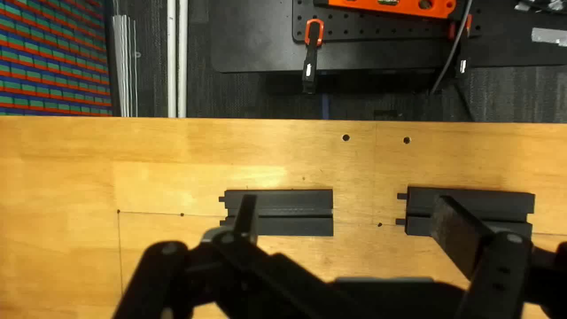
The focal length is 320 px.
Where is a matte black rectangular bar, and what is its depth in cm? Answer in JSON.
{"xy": [308, 198], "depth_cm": 45.5}
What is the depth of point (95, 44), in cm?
135.4
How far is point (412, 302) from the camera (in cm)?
8.7
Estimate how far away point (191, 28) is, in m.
1.428
